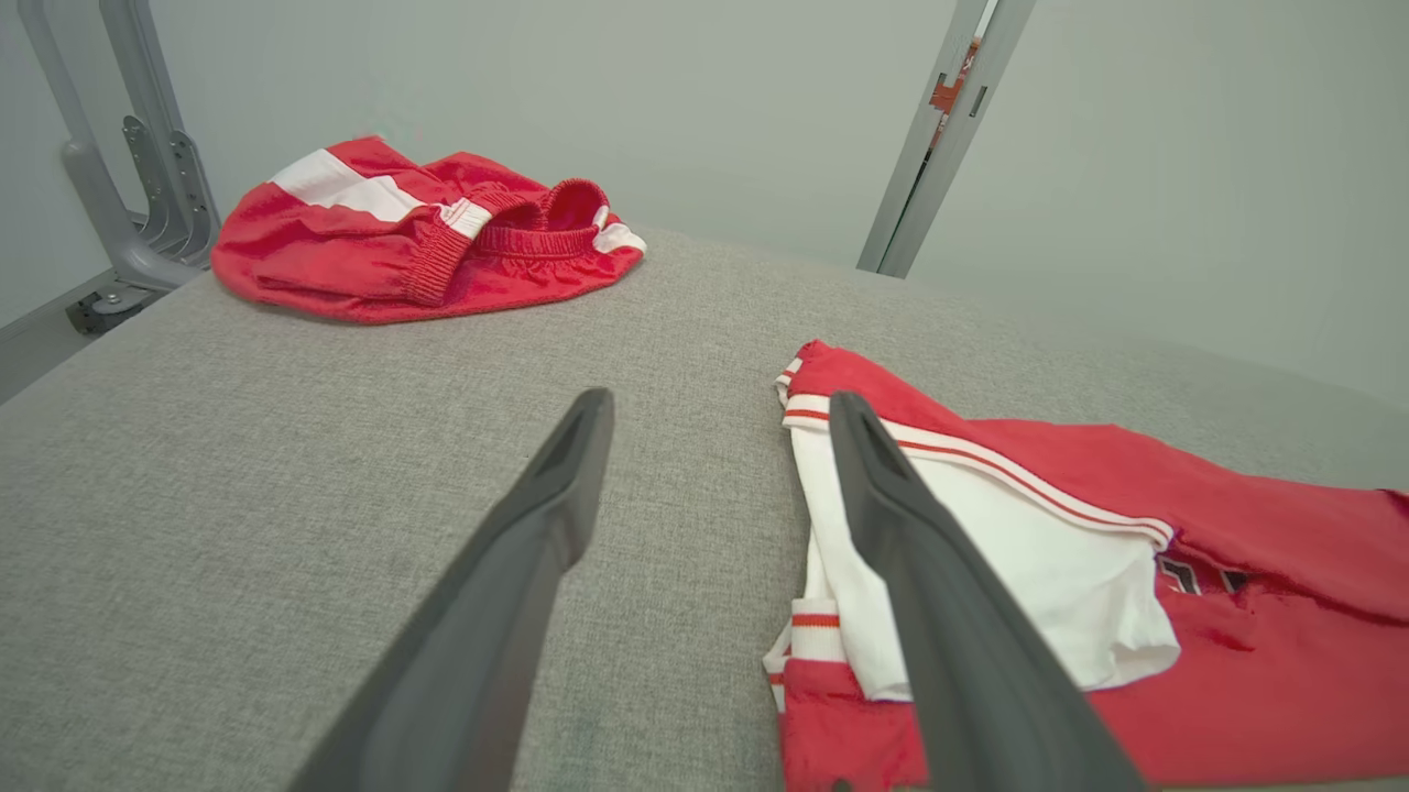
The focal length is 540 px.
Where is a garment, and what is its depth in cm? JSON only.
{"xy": [374, 240], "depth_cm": 28.9}
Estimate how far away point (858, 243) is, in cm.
74.4
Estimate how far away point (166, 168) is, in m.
0.721
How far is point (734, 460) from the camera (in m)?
0.242
